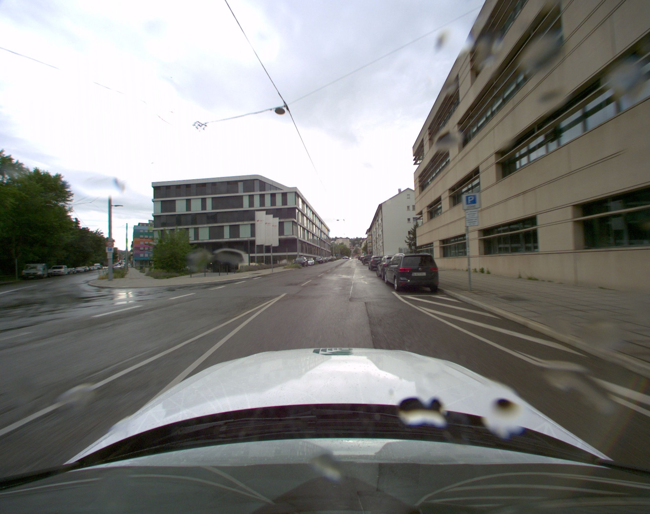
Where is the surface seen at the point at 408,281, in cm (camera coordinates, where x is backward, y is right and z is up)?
(-992, 321, -103)

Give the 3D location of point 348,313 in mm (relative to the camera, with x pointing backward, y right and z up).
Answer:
(-6519, 499, -1536)

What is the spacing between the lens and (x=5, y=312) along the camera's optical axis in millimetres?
9161

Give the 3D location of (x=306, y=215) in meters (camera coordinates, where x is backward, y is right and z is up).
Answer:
(-66.35, -6.38, 10.88)

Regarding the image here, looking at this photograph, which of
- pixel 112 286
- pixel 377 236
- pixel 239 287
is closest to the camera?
pixel 239 287

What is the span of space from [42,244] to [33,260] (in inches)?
178

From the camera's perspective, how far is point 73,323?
646 centimetres

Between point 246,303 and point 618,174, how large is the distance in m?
12.9

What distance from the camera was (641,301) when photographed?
6229mm

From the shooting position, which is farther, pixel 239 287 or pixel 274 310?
pixel 239 287

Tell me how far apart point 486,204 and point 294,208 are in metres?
45.6

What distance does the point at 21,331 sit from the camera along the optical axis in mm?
5919

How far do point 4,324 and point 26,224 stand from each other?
53.5 m

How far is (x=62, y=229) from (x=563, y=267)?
64.7 m

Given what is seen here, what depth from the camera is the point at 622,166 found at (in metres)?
7.63

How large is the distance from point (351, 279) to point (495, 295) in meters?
9.28

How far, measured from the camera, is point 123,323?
6.26m

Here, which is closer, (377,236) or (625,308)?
(625,308)

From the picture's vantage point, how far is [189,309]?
7.78 meters

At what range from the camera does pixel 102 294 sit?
25.4 m

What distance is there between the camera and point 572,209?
31.0 ft

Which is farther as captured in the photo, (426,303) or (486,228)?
(486,228)

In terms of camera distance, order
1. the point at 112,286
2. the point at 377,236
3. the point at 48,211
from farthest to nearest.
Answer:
the point at 377,236
the point at 48,211
the point at 112,286
